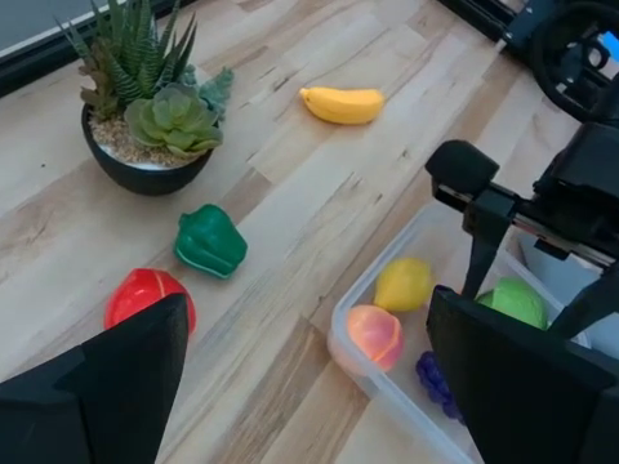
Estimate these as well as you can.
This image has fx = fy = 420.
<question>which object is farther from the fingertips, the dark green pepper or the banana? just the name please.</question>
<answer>banana</answer>
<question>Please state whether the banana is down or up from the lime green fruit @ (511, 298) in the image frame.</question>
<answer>up</answer>
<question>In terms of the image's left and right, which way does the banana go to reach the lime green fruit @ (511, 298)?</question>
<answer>right</answer>
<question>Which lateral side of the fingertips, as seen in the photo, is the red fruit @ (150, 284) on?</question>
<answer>left</answer>
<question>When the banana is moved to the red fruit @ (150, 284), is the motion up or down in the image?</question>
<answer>down</answer>
